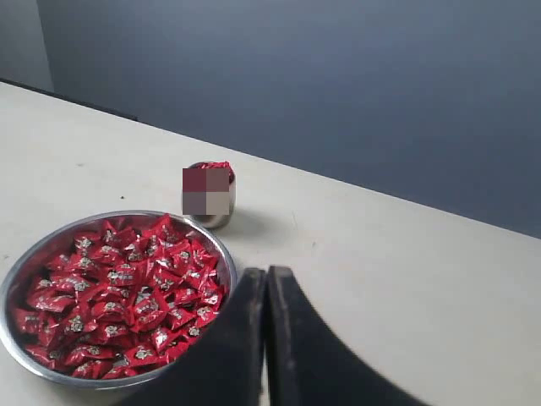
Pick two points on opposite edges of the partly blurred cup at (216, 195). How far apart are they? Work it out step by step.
True size: about 6.8 cm
Edge pixels: (183, 195), (234, 195)
Size in pixels = 234 - 183 = 51 px
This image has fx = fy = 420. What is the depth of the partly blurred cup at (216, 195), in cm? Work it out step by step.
Depth = focal length * true size / size in pixels = 420 * 6.8 / 51 = 56.0 cm
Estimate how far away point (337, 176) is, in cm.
106.1
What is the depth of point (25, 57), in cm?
125.3
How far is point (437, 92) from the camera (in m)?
0.867
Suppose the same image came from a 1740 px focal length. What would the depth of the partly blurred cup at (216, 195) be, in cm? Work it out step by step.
Depth = focal length * true size / size in pixels = 1740 * 6.8 / 51 = 232.0 cm
